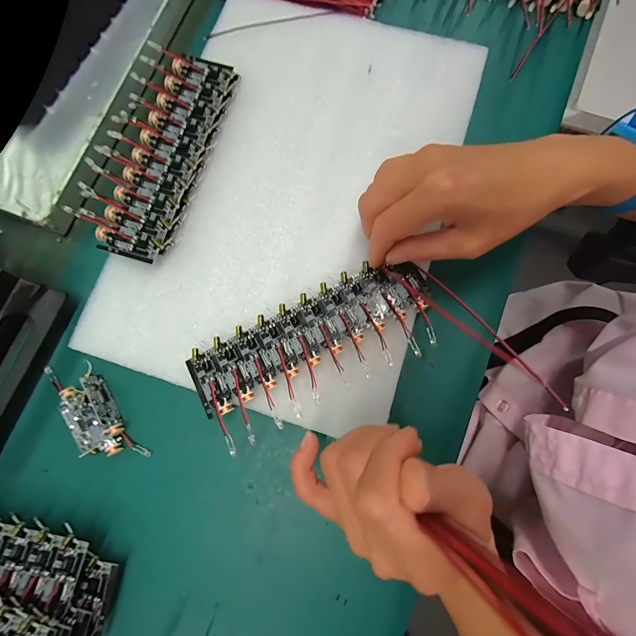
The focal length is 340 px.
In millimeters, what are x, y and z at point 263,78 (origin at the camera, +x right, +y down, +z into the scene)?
(-42, -186, 268)

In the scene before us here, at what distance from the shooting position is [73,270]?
0.855ft

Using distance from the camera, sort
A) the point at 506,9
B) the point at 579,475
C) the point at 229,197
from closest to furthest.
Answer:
the point at 579,475, the point at 229,197, the point at 506,9

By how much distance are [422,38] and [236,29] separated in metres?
0.150

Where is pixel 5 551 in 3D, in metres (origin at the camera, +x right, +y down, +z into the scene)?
(-0.181, 0.135, 0.199)

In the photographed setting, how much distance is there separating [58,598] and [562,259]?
55.1 centimetres

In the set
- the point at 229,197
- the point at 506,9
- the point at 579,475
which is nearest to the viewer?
the point at 579,475

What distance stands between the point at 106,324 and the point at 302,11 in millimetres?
294

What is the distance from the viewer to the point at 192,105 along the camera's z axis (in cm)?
25.6

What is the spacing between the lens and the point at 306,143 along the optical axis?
0.258 metres

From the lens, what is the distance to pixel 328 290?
0.232 m

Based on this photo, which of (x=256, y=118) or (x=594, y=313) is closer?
(x=256, y=118)

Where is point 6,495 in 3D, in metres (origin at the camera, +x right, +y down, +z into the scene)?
(-0.195, 0.111, 0.215)

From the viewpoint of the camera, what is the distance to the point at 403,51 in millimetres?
271

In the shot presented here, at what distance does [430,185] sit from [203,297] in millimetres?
159

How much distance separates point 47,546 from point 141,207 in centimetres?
21.6

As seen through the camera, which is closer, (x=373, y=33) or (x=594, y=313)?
(x=373, y=33)

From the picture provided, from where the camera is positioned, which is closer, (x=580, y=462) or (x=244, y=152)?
(x=580, y=462)

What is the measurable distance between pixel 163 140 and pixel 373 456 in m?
0.256

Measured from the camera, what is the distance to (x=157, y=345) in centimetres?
23.0

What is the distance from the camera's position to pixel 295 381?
224 millimetres

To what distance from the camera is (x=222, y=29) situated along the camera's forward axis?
281 millimetres

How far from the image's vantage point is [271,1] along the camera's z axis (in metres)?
0.286
